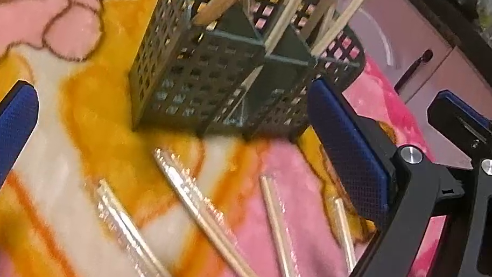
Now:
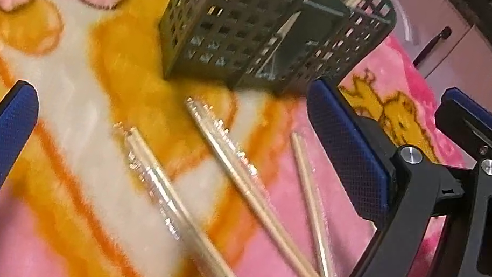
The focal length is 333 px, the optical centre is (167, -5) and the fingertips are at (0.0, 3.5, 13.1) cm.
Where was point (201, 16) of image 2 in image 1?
[163, 74]
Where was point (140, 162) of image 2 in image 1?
[109, 211]
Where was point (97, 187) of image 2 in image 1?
[69, 235]
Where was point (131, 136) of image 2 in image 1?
[100, 187]
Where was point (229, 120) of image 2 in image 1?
[196, 169]
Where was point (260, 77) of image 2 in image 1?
[228, 123]
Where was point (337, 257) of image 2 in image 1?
out of view
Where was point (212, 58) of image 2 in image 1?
[179, 110]
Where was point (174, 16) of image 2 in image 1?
[141, 69]
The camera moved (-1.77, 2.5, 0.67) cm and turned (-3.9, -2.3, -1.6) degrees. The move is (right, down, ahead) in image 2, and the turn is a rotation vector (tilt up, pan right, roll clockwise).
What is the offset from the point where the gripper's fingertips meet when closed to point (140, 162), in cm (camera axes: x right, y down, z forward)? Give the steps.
Same point in image 1: (109, 211)
Lens distortion: too large to triangulate
Depth ≈ 18.5 cm
Right of the camera ≈ -1.7 cm
Down from the camera ≈ 10.2 cm
Offset = (right, down, depth) − fingertips = (-1.7, 10.2, 18.5) − (0.0, 3.5, 13.1) = (-1.7, 6.7, 5.4) cm
Between the fingers? no
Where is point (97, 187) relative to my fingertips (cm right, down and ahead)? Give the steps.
Same point in image 1: (69, 235)
Lens distortion: too large to triangulate
Depth ≈ 16.2 cm
Right of the camera ≈ -4.0 cm
Down from the camera ≈ 10.8 cm
Offset = (right, down, depth) − fingertips = (-4.0, 10.8, 16.2) − (0.0, 3.5, 13.1) = (-4.0, 7.3, 3.1) cm
Between the fingers? no
